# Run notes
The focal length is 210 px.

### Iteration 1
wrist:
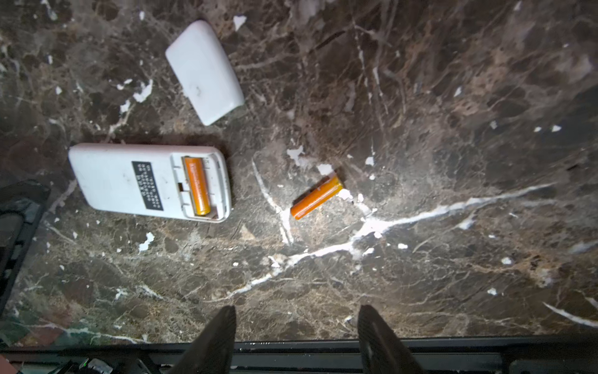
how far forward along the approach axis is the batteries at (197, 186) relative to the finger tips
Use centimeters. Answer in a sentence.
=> Only counting the approach direction, the batteries at (197, 186) are forward of the fingertip plane by 8.1 centimeters.
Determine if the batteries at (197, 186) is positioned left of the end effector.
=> Yep
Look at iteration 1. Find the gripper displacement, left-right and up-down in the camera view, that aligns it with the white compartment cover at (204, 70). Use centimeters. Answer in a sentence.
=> To face the white compartment cover at (204, 70) head-on, the hand should translate 5.6 centimeters to the left and 9.3 centimeters up.

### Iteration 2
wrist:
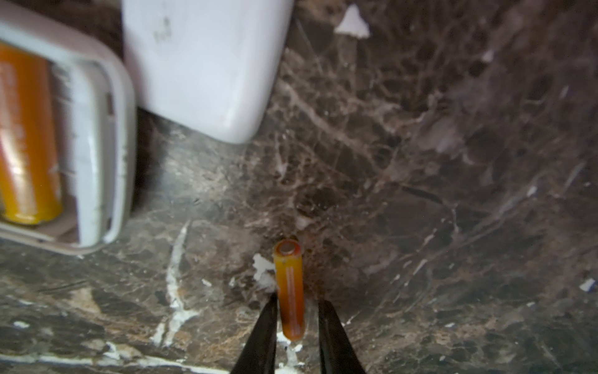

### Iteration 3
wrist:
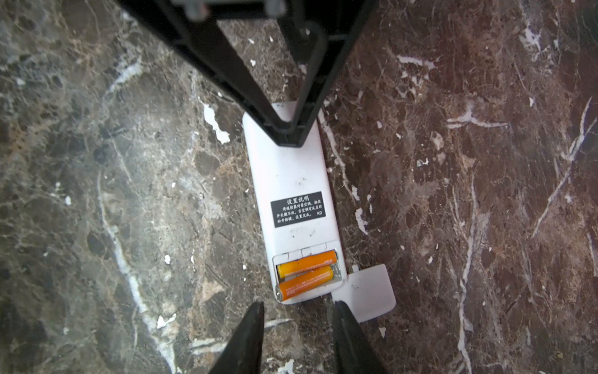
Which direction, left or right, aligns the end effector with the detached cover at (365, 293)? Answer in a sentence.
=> In this image, the detached cover at (365, 293) sits on the gripper's right.
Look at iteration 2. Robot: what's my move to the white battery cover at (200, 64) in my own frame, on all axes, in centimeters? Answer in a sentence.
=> Measured from the fingertips in the gripper frame, the white battery cover at (200, 64) lies 2.3 centimeters to the left, 9.1 centimeters up and 0.2 centimeters back.
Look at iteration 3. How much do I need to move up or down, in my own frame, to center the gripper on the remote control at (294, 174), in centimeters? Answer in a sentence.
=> The up/down move of the end effector in its own frame that lines it up with the remote control at (294, 174) is 3.2 centimeters up.
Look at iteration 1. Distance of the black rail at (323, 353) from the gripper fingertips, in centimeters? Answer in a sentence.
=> Measured at the fingertips, my distance to the black rail at (323, 353) is 16.4 centimeters.
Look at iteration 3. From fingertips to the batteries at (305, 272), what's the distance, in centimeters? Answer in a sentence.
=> The distance from the fingertips to the batteries at (305, 272) is 5.5 centimeters.
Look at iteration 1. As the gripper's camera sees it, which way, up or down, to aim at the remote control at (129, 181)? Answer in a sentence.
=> As shown by the wrist cam, the gripper reaches the remote control at (129, 181) in aim by moving up.
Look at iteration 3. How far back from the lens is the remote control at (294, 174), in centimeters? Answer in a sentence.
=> The photo places the remote control at (294, 174) at a depth of 14.8 centimeters.
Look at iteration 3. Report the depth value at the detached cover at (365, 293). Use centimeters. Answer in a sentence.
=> From the lens, the detached cover at (365, 293) is about 16.5 centimeters away.
